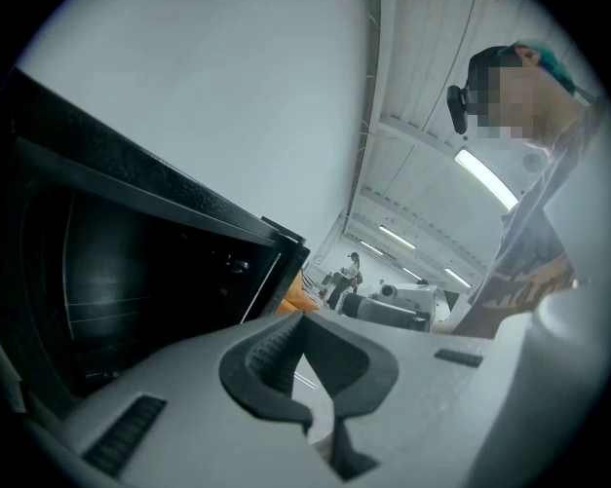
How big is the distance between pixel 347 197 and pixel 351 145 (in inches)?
66.59

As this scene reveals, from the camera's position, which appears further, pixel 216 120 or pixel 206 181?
pixel 206 181

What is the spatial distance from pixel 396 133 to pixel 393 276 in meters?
5.56

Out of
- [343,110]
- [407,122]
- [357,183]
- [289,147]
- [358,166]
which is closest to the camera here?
[289,147]

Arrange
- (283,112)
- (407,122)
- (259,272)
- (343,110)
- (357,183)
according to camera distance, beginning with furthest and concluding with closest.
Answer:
(357,183) → (407,122) → (343,110) → (283,112) → (259,272)

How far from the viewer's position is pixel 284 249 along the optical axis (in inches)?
12.61

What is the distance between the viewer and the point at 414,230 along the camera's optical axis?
3.17 metres

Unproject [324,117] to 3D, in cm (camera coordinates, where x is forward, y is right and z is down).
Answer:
(81.5, 13.0, -87.1)

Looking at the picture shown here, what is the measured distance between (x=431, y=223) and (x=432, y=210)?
49.7 centimetres

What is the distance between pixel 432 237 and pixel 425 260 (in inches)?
79.80

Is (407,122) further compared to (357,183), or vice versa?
(357,183)

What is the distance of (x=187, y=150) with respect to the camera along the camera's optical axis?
322 mm

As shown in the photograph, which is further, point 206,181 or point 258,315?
point 206,181

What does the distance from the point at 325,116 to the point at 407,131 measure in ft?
3.63

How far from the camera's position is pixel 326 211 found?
7.406ft

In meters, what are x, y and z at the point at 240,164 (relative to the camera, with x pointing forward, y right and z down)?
(0.531, -0.269, -0.331)

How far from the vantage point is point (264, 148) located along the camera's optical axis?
58.7cm

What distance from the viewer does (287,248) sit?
0.32 meters

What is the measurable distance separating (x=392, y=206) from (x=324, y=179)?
7.429 feet

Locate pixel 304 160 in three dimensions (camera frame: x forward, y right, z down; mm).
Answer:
(929, -6, -579)

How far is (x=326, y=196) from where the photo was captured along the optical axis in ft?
5.96

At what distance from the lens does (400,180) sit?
2159 millimetres

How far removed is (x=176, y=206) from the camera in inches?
3.12
